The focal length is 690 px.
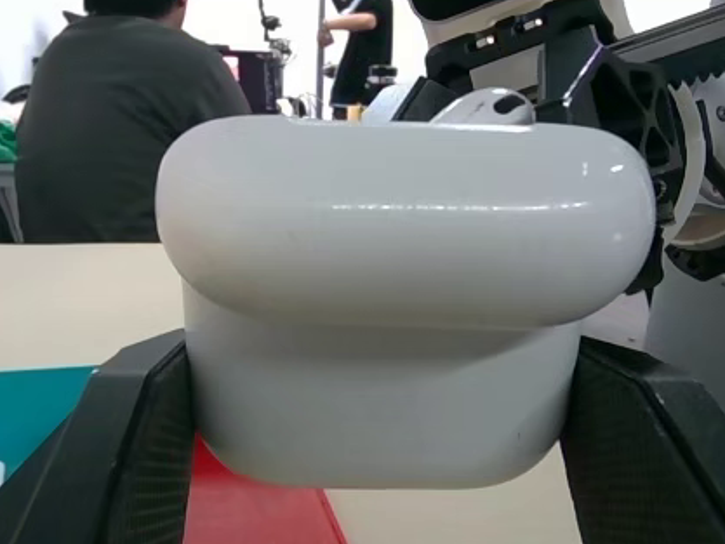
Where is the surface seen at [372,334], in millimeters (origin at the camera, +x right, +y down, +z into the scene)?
(1, 7, 81)

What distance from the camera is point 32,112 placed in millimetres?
1068

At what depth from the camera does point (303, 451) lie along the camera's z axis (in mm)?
86

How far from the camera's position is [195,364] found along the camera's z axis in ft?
0.293

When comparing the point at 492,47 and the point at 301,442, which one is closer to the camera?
the point at 301,442

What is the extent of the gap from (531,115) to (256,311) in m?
0.087

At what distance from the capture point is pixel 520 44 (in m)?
0.160

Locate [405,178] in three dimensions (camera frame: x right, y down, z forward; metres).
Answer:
(0.004, -0.010, 0.074)

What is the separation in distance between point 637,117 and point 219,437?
10.2cm

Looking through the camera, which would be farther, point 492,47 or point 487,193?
point 492,47

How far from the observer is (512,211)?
7.2 cm

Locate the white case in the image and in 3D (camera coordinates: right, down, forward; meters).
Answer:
(404, 294), at (0.004, 0.002, 0.073)

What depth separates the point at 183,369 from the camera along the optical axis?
0.089 m

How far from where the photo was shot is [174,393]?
3.31 inches

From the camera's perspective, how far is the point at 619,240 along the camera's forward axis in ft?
0.244

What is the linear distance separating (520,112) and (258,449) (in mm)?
90

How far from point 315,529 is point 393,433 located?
0.622ft
